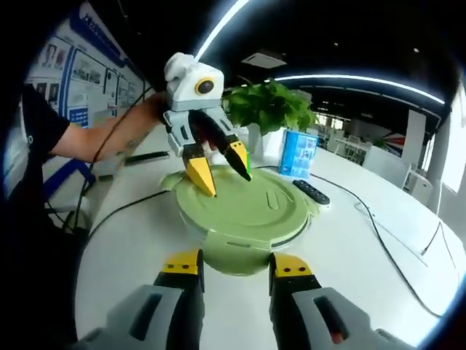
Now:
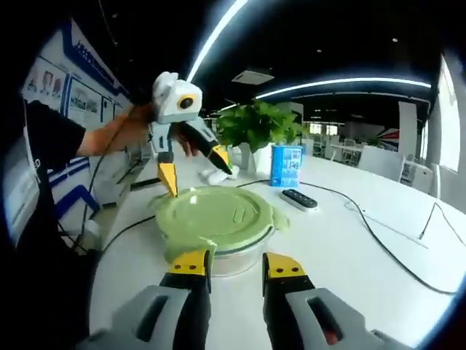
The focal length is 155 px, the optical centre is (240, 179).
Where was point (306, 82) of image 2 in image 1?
[319, 73]
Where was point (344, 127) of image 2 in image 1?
[350, 124]
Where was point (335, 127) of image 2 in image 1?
[340, 122]
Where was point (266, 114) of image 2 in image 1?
[282, 96]
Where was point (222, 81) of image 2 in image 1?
[232, 61]
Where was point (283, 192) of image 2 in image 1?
[294, 183]
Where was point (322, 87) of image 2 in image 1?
[334, 80]
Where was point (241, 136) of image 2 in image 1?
[251, 116]
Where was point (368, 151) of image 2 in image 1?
[374, 152]
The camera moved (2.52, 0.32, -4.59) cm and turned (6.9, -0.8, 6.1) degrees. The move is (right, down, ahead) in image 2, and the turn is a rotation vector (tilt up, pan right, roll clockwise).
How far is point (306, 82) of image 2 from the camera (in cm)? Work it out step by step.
Same point in image 1: (319, 73)
Lens distortion: too large to triangulate
Depth by eye ≈ 347.7 cm
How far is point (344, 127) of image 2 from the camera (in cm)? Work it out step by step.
Same point in image 1: (350, 124)
Lens distortion: too large to triangulate
Depth by eye ≈ 435.9 cm
